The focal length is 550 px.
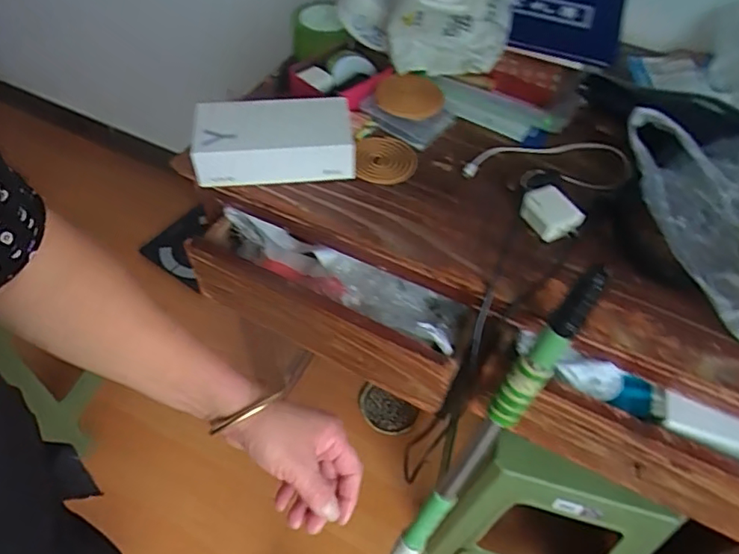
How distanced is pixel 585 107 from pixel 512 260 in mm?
264

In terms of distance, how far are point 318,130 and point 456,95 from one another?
227 millimetres

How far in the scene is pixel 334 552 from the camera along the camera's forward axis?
3.970 ft

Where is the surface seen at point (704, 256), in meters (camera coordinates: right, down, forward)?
(0.357, -0.022, 0.587)

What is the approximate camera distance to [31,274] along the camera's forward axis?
14.70 inches

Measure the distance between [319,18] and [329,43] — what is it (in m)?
0.041

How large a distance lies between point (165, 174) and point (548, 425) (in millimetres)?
1650

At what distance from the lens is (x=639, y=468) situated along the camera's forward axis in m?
0.611

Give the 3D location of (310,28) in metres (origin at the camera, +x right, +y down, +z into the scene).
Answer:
(-0.092, -0.386, 0.854)

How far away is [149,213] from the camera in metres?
1.836

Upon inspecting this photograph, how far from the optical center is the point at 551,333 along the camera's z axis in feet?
1.774

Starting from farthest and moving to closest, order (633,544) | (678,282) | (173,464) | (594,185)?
(173,464)
(633,544)
(594,185)
(678,282)

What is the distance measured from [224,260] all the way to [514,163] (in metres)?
0.397

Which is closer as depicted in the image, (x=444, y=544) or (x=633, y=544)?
(x=633, y=544)

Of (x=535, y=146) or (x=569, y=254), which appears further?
(x=535, y=146)

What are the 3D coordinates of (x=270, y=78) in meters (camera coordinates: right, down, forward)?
(-0.148, -0.297, 0.823)

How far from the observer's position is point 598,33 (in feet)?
2.598

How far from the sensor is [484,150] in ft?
2.385

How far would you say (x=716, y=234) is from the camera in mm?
598

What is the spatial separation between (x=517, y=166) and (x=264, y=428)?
485 mm

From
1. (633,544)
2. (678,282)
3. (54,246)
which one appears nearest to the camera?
(54,246)

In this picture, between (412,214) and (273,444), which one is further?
(412,214)

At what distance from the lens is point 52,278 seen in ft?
1.243
